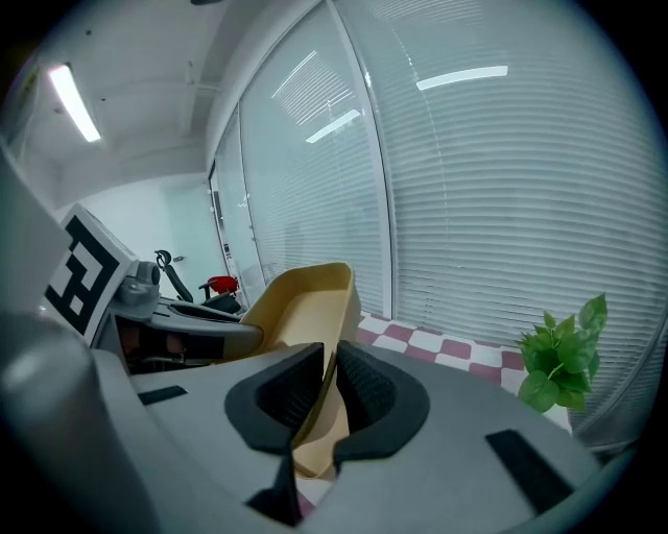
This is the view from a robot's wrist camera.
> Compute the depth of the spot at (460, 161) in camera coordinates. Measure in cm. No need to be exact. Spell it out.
twenty-nine centimetres
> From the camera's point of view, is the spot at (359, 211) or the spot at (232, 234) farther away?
the spot at (232, 234)
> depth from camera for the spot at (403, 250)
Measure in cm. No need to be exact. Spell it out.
forty-seven centimetres
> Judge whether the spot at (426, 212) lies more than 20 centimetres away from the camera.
yep
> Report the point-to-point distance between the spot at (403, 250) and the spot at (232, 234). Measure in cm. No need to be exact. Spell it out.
one hundred eighty-one centimetres
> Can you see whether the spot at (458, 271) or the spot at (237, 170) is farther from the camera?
the spot at (237, 170)
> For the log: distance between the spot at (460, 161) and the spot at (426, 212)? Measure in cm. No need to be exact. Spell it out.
sixteen centimetres
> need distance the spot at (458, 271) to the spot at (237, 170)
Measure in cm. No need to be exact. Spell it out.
one hundred sixty-four centimetres
